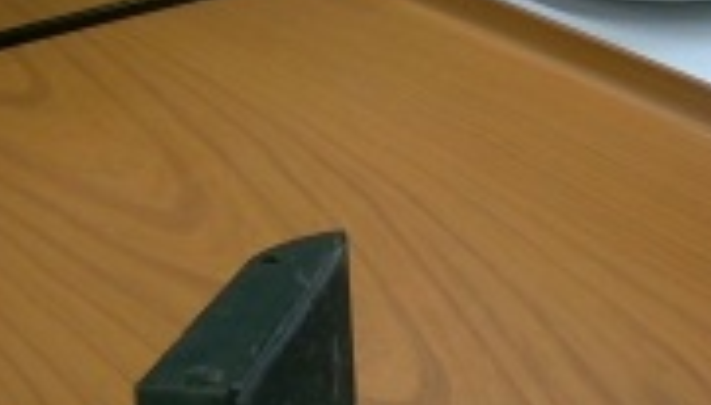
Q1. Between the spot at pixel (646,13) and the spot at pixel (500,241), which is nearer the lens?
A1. spot at pixel (500,241)

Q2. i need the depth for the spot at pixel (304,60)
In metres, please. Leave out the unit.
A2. 0.314

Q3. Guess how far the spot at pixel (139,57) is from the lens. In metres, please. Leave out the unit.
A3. 0.324

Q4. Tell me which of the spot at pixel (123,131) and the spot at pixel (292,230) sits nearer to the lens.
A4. spot at pixel (292,230)

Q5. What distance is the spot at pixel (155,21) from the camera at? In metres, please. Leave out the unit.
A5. 0.346

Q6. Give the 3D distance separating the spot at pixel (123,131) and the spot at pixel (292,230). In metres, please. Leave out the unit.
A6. 0.077

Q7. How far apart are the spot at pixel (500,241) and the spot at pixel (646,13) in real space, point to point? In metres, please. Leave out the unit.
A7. 0.155

